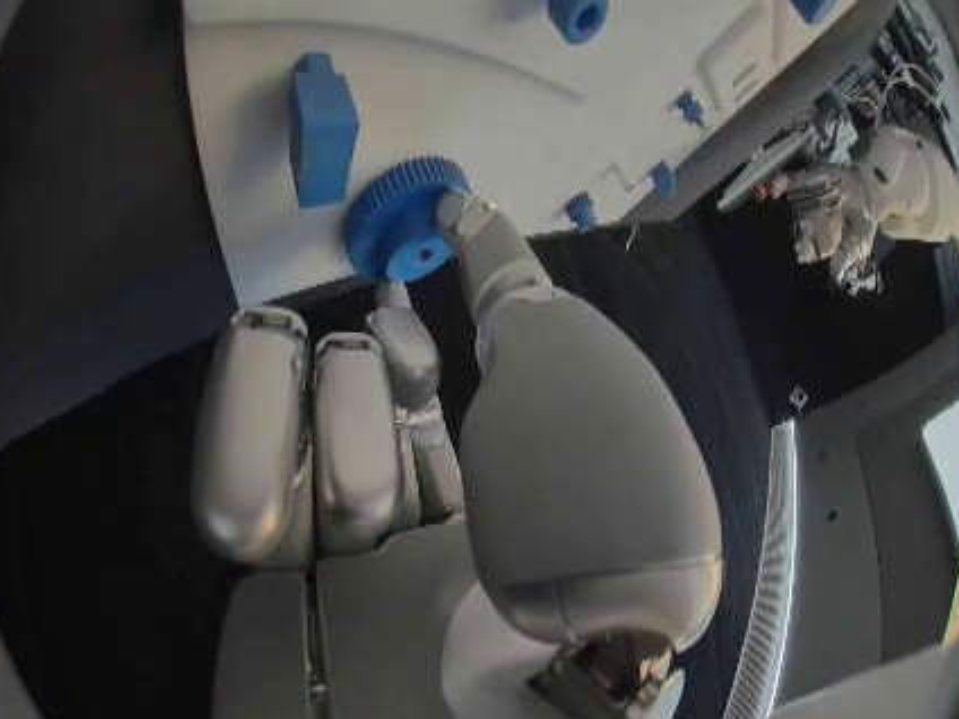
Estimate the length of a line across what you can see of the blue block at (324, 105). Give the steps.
True span ≈ 3.1 cm
Endpoints: (324, 53), (324, 204)
Span in pixels = 204 - 53 = 151 px
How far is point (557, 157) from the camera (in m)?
0.156
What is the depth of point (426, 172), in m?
0.105
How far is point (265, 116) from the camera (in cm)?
6.1
